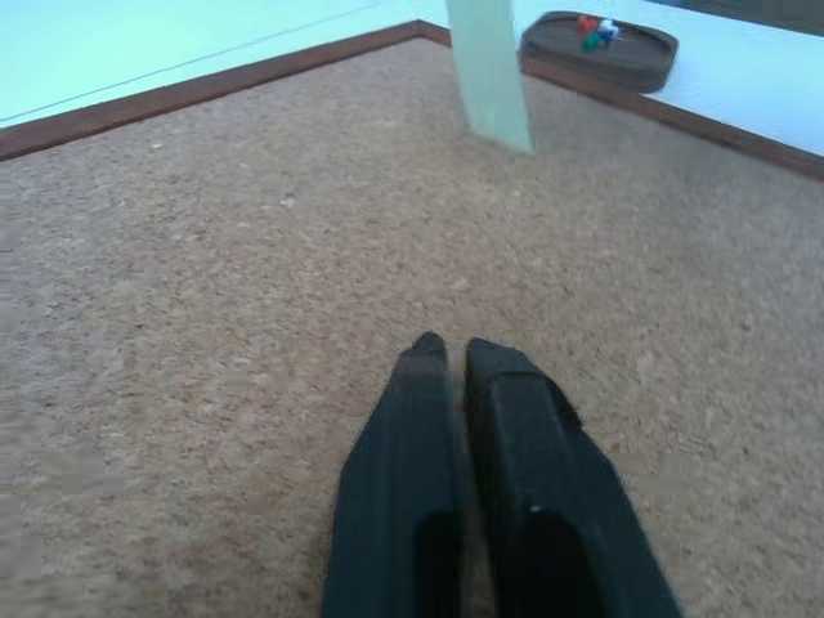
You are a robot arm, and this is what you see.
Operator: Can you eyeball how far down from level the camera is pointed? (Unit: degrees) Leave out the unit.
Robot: 45
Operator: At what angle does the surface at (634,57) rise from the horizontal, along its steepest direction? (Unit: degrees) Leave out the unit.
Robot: 3
